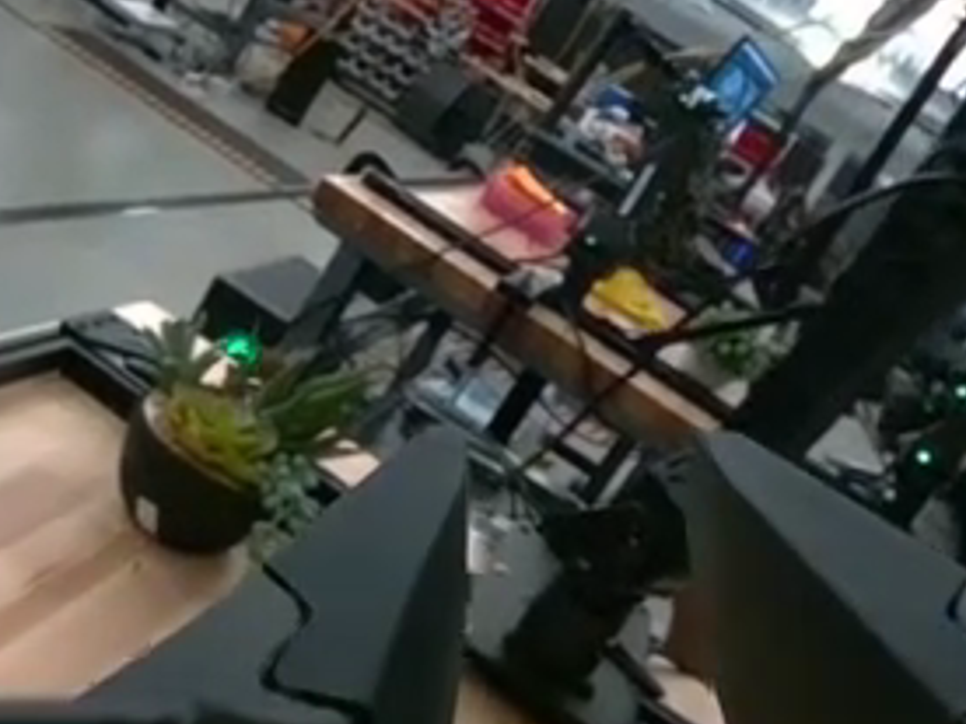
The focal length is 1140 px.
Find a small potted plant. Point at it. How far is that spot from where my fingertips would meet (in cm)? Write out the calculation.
Where the fingertips would meet: pixel (598, 487), depth ≈ 11.0 cm
Small potted plant: pixel (232, 424), depth ≈ 61.3 cm
Ahead = object depth − fingertip depth = 61.3 − 11.0 = 50.3 cm
Right of the fingertips ≈ -15.1 cm
Down from the fingertips ≈ 5.4 cm
Straight-line distance = √(ahead² + right² + down²) = √(50.3² + (-15.1)² + 5.4²) = 52.8 cm
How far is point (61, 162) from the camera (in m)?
3.81
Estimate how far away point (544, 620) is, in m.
0.68
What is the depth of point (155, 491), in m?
0.60
